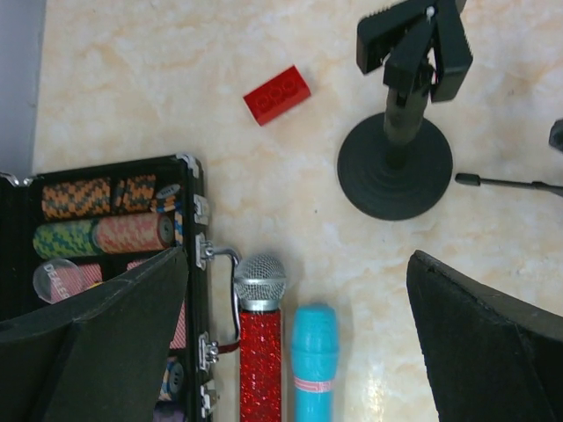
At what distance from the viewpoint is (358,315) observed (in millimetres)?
365

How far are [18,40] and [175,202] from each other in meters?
0.36

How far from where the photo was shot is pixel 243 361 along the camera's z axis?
0.35 m

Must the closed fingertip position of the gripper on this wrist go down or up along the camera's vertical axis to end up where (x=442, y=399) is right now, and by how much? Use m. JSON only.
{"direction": "down", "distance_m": 0.037}

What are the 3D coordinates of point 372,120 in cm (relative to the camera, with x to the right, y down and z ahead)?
(9.0, -9.0, 37.5)

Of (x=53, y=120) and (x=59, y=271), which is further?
(x=53, y=120)

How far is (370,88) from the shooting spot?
0.40 metres

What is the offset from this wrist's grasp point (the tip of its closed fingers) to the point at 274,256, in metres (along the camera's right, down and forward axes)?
(-0.011, 0.027, 0.243)

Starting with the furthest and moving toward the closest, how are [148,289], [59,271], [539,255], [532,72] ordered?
[59,271]
[532,72]
[539,255]
[148,289]

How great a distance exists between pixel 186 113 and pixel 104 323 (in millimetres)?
384

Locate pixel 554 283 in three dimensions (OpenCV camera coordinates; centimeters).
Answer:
(24.5, 6.5, 33.0)

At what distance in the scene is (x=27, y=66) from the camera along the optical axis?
1.726 ft

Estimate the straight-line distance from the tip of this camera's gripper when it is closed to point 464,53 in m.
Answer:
0.11

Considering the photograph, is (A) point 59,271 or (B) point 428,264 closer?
(B) point 428,264

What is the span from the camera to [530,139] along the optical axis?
1.156 feet

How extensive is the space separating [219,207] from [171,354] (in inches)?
6.12

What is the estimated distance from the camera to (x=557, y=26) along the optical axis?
14.22 inches

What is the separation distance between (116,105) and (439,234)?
15.58 inches

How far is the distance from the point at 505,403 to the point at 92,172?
16.76 inches

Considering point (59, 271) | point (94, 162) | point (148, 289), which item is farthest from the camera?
point (94, 162)

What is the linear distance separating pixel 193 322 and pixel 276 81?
256 mm

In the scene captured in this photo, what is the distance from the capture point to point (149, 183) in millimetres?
394

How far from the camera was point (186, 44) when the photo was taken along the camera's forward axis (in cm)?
45.4

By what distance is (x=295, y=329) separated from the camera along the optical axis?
1.118 feet

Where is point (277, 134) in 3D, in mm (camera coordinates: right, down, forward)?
(-4, -83, 411)

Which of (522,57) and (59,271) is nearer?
(522,57)

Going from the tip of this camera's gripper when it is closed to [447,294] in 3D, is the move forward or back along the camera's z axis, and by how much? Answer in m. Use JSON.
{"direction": "back", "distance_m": 0.042}
